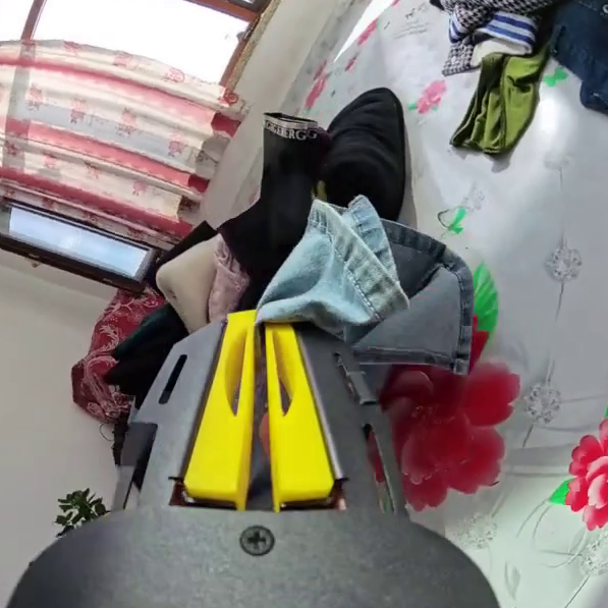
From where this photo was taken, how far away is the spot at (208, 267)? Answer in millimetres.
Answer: 723mm.
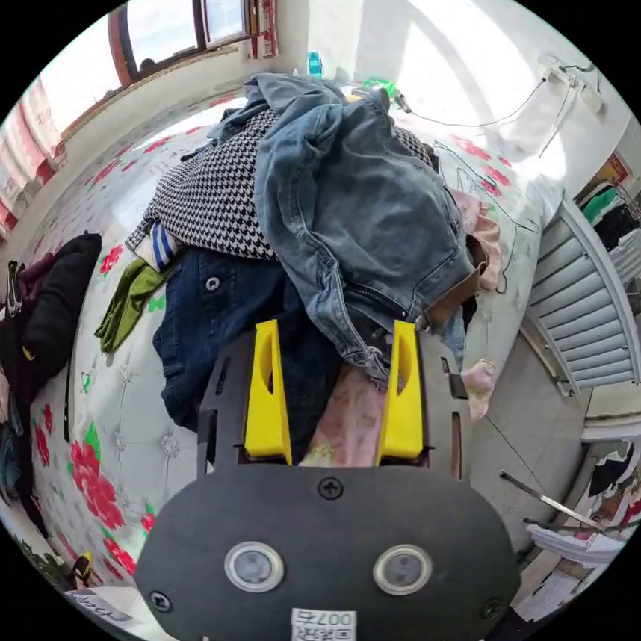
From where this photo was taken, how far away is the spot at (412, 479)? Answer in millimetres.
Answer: 42mm.
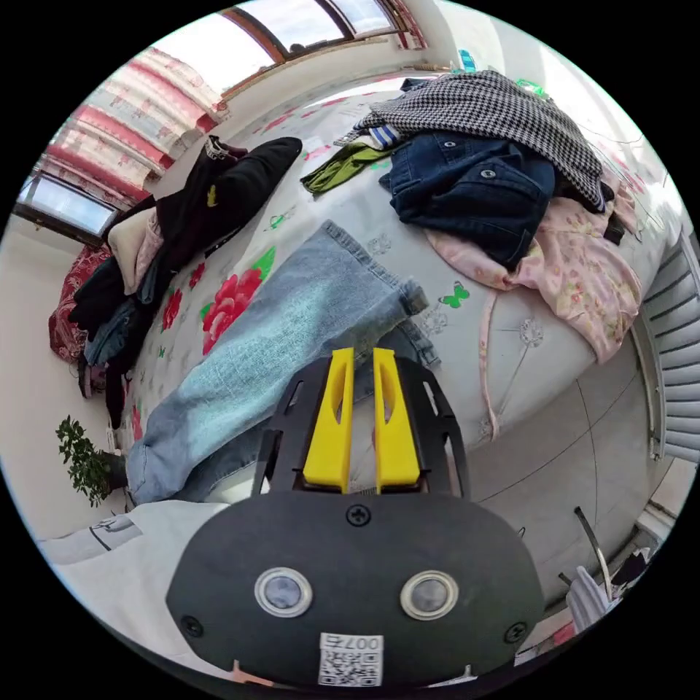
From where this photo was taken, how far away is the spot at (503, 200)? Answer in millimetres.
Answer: 161mm.
